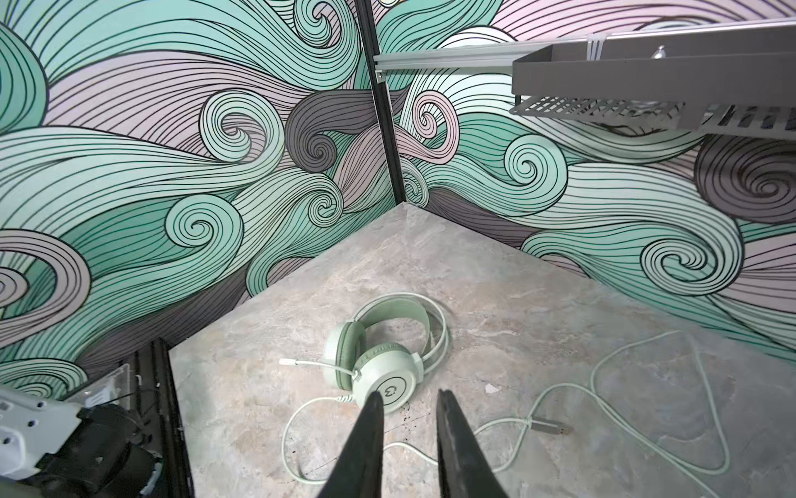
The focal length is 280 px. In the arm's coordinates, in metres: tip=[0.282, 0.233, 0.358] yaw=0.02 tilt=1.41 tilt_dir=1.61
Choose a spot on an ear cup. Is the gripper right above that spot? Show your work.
Ear cup: at (388, 346)
Where the gripper would land: below the image
Offset right in the image ≈ -0.063 m
Offset up in the image ≈ 0.213 m
Image right, in the arm's axes = (cos(yaw), sin(yaw)) = (cos(0.02), sin(0.02)) = (1.000, 0.020)
Image up, in the arm's axes = (-sin(yaw), cos(yaw)) = (-0.020, 1.000)
Move = offset right × image right + offset up × image up = -0.063 × (1.000, 0.020) + 0.213 × (-0.020, 1.000) = (-0.067, 0.212) m
New position = tip + move = (0.282, 0.233) + (-0.067, 0.212) = (0.215, 0.445) m
Length of the move = √((-0.067)² + 0.212²) = 0.222 m
Lined up (within 0.02 m)? 0.222 ≥ 0.02, so no
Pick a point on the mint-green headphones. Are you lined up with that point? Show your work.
Mint-green headphones: at (388, 370)
Where the gripper would land: below the image
Offset right in the image ≈ -0.060 m
Offset up in the image ≈ 0.177 m
Image right, in the arm's axes = (cos(yaw), sin(yaw)) = (cos(0.02), sin(0.02)) = (1.000, 0.020)
Image up, in the arm's axes = (-sin(yaw), cos(yaw)) = (-0.020, 1.000)
Move = offset right × image right + offset up × image up = -0.060 × (1.000, 0.020) + 0.177 × (-0.020, 1.000) = (-0.064, 0.176) m
New position = tip + move = (0.282, 0.233) + (-0.064, 0.176) = (0.218, 0.409) m
Length of the move = √((-0.064)² + 0.176²) = 0.187 m
Lined up (within 0.02 m)? 0.187 ≥ 0.02, so no
